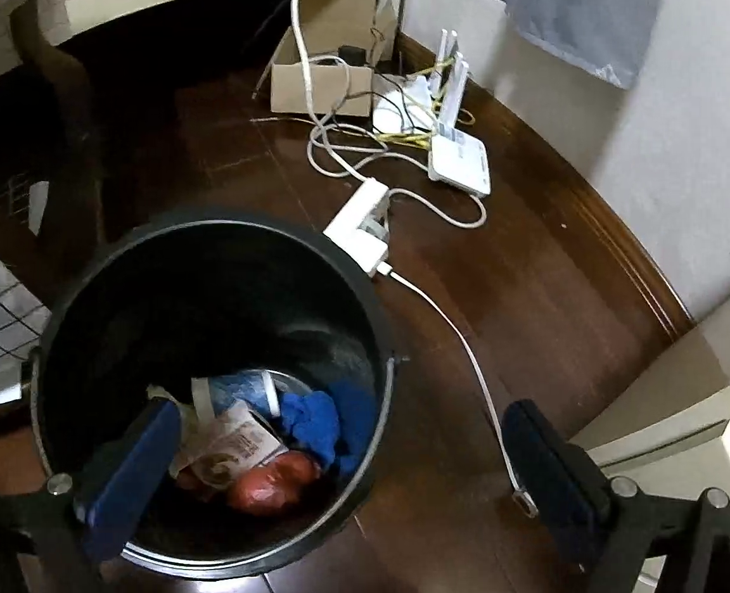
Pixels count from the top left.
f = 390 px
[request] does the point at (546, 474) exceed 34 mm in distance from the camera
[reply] Yes
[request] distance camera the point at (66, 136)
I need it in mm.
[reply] 517
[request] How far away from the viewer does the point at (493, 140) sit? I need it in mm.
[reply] 720
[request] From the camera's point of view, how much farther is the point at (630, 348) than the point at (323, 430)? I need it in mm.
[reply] 132
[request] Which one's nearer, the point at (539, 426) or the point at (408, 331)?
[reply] point at (539, 426)
